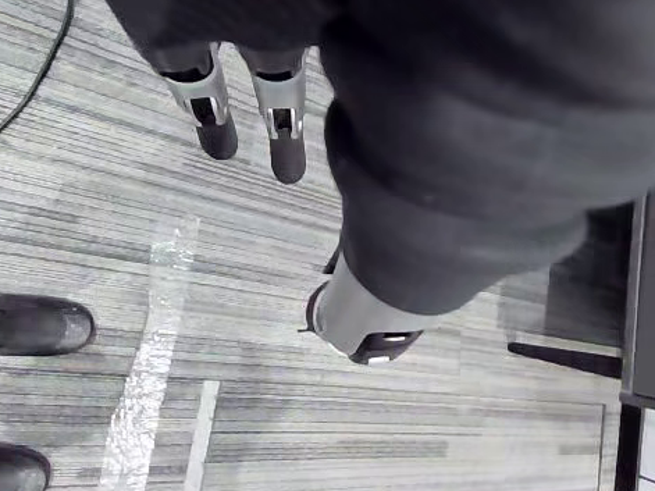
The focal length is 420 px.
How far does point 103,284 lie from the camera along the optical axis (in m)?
0.535

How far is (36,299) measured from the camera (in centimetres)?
50.3

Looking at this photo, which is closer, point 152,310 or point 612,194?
point 612,194

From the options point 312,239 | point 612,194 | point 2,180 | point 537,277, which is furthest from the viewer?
point 537,277

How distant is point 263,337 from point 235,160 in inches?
10.24

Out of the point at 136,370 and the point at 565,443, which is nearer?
the point at 136,370

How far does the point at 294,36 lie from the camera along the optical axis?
0.079 meters

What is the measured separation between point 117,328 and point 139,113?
28.0 centimetres

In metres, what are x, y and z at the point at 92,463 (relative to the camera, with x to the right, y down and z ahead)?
(-0.286, 0.266, 0.529)

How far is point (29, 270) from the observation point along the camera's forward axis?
1.649 ft

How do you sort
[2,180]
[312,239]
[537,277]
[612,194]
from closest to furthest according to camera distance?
[612,194]
[2,180]
[312,239]
[537,277]

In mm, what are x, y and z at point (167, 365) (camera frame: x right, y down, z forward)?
(-211, 158, 567)

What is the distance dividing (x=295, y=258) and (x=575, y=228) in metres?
0.582

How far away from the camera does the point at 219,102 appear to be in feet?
0.506

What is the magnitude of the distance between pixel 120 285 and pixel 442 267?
0.552m

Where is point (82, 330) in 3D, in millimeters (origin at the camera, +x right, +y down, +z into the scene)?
(-298, 103, 524)

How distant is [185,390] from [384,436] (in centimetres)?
33.7

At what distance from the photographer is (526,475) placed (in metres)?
0.857

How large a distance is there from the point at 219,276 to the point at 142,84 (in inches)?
10.87

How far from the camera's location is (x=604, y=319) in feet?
3.305

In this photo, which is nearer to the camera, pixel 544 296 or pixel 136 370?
pixel 136 370

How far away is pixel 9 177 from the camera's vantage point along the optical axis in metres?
0.496

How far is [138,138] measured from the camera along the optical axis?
55.5cm
